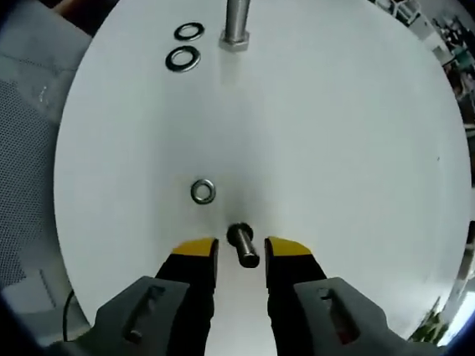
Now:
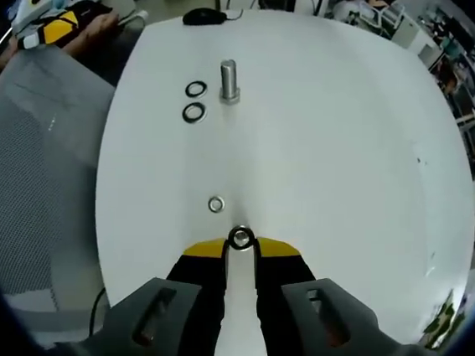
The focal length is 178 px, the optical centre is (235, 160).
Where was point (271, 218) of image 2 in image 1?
[280, 215]
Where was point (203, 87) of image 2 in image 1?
[198, 29]
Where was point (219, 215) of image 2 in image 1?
[207, 208]
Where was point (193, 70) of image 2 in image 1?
[189, 14]
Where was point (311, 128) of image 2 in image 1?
[338, 98]
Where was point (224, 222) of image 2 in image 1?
[213, 217]
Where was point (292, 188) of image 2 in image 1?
[312, 175]
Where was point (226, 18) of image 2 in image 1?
out of view
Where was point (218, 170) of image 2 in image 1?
[209, 140]
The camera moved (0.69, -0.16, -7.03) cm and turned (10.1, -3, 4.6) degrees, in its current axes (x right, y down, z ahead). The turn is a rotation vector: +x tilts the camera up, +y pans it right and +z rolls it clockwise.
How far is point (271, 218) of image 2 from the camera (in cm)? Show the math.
In image 1: (280, 215)
Lens distortion: small
Without the rotation = (280, 215) rotated by (-10.1, 3, -4.6) degrees = (300, 248)
Shift in y = 248 - 218 = 30 px
Pixels from centre = 248 - 160 = 88 px
Depth = (focal length × move down - pixels from centre × move ahead) / shift = (178 × (-0.16) - 88 × (-7.03)) / 30 = (-28.48 - (-618.64)) / 30 = 590.16 / 30 = 19.7 cm
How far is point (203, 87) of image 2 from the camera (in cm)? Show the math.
In image 1: (198, 29)
Lens distortion: too large to triangulate
Depth by eye ≈ 26.0 cm
